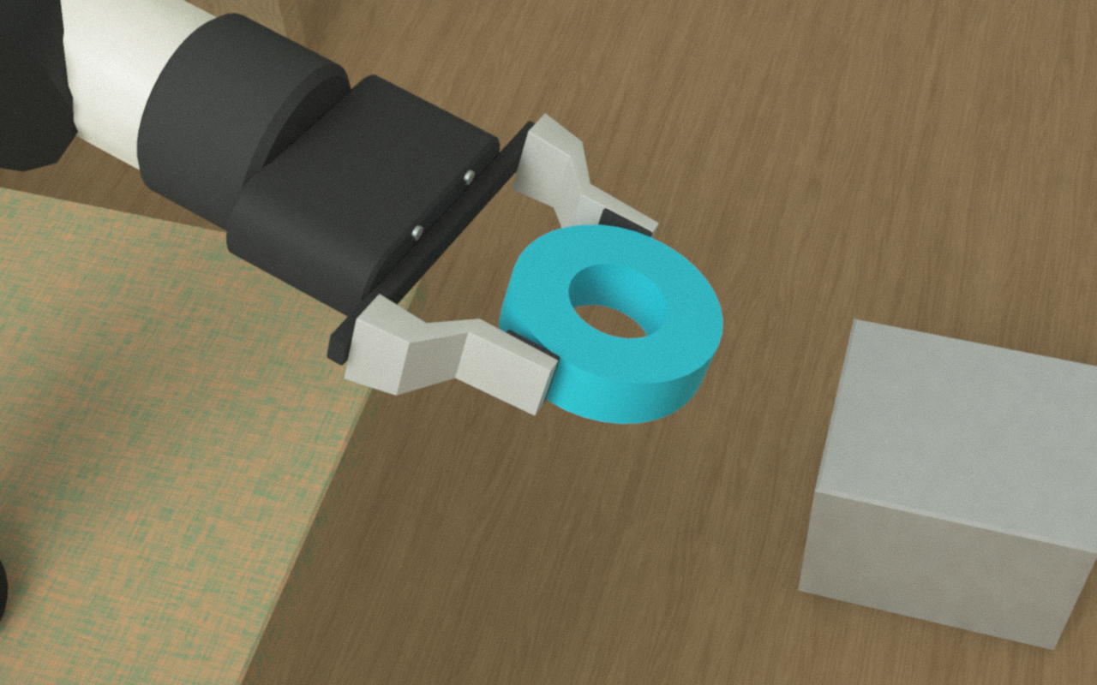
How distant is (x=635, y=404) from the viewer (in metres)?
0.470

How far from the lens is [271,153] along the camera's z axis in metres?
0.483

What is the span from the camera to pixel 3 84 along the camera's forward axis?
498mm

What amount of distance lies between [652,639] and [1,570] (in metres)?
1.089

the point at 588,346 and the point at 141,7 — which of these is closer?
the point at 588,346

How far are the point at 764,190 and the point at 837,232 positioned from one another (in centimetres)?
12.8

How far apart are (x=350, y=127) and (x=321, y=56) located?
2.5 cm

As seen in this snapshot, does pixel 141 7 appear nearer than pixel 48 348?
Yes

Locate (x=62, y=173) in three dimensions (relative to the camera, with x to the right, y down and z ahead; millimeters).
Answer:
(-730, -254, 2344)

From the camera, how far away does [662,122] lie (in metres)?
2.351

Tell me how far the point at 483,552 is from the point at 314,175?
146.1 cm

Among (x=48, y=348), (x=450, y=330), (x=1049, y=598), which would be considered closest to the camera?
(x=450, y=330)

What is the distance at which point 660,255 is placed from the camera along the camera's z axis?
19.84 inches

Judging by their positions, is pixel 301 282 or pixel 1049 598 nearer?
pixel 301 282

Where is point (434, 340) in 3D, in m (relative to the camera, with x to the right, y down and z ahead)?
(-0.033, -0.001, 0.454)

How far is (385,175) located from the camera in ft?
1.613

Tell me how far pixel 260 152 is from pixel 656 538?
148.1cm

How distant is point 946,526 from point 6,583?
108.2 centimetres

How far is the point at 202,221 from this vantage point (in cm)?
227.1

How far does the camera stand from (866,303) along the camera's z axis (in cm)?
212.1

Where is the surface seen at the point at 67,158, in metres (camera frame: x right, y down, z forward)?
(-0.729, -0.278, 2.363)

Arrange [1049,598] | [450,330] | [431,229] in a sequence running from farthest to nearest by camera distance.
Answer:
[1049,598] > [431,229] > [450,330]

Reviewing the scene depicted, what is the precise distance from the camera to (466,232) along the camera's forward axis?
2.234 meters
